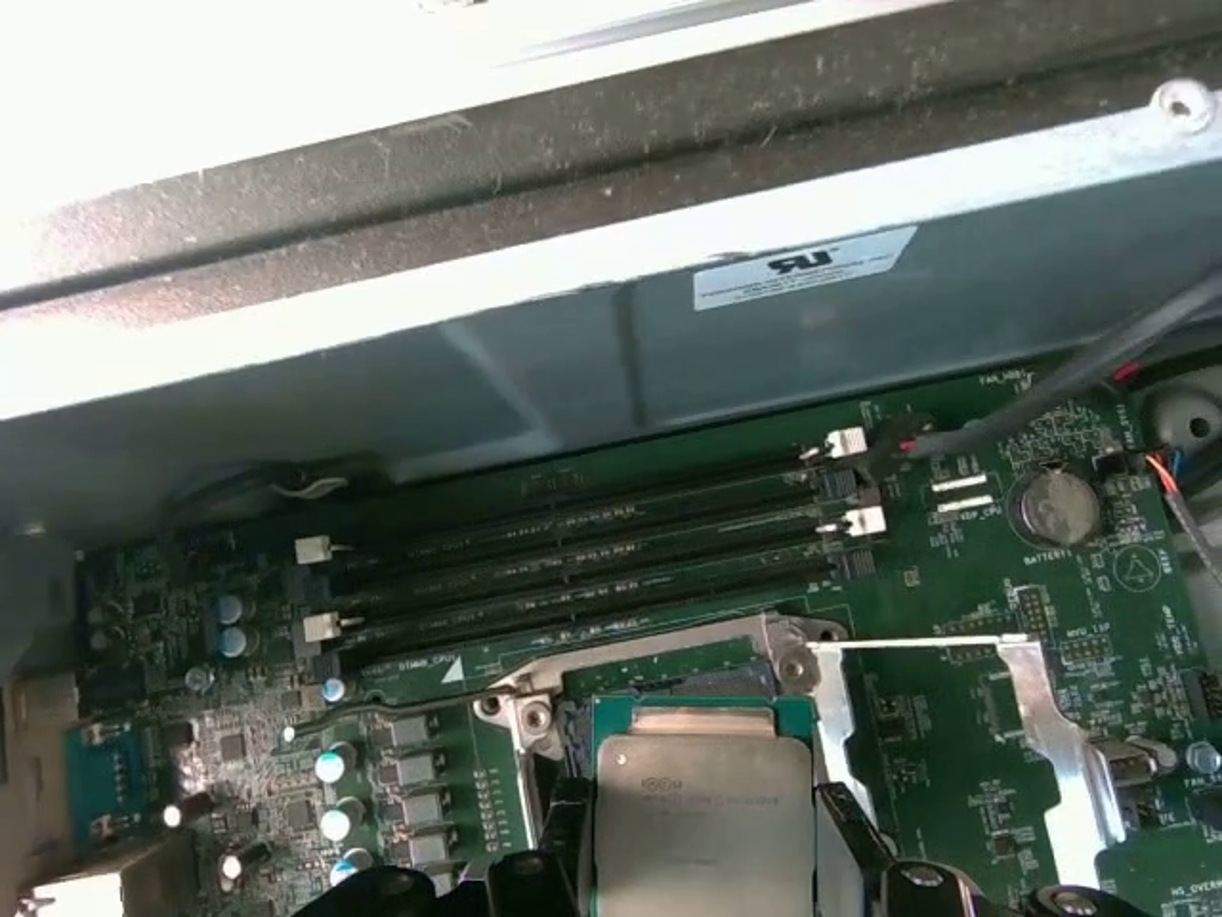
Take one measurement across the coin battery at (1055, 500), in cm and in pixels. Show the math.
Real size ≈ 2.1 cm
Endpoints: (1055, 470), (1055, 545)
Apparent size = 545 − 470 = 75 px
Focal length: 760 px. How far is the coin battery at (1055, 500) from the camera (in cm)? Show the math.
Depth = focal length × real size / apparent size = 760 × 2.1 / 75 = 21.3 cm
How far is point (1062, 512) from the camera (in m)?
0.21
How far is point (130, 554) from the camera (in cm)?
21.5
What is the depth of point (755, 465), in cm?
20.8
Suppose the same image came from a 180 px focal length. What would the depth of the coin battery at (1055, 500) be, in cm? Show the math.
Depth = focal length × real size / apparent size = 180 × 2.1 / 75 = 5.0 cm
